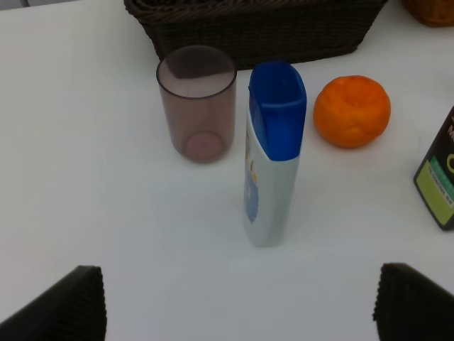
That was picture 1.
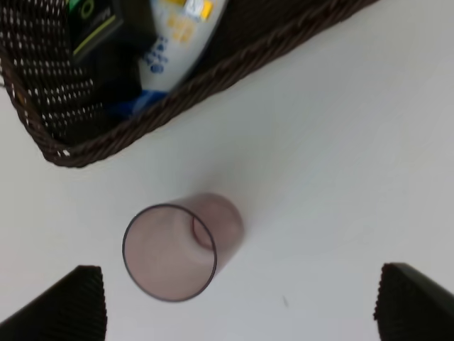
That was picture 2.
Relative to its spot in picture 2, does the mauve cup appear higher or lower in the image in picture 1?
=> Higher
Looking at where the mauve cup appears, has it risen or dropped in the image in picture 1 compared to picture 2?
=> Risen
